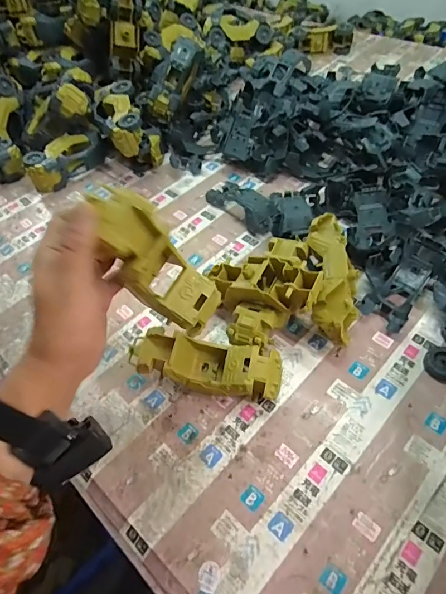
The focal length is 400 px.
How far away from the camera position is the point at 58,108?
73.5 centimetres

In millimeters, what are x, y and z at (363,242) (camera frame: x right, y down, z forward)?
(198, -76, 561)

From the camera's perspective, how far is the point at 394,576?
0.35m

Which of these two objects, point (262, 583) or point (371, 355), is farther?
point (371, 355)

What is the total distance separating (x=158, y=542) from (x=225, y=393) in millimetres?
156

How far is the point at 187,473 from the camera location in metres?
0.42

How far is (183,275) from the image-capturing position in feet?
1.26

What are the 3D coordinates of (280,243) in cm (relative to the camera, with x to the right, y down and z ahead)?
(7.6, -7.1, 53.2)

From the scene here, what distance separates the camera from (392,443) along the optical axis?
42.3 cm

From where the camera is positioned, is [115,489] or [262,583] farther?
[115,489]

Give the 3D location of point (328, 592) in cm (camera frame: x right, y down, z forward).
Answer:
(9.2, 25.9, 35.0)

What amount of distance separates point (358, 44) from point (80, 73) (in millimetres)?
724

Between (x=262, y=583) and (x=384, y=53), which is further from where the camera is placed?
(x=384, y=53)

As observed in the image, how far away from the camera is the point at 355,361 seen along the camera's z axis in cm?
48.5

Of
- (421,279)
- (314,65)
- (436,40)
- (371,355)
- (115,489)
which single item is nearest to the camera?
(115,489)

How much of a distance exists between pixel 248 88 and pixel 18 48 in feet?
1.69

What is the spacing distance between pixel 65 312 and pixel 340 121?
0.62m

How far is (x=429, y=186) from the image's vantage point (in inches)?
22.27

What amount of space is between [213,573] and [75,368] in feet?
0.77

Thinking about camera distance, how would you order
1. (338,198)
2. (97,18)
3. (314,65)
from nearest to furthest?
(338,198)
(97,18)
(314,65)

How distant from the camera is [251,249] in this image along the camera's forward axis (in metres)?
0.62

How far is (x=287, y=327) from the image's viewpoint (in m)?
0.52

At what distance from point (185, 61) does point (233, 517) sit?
0.76 metres
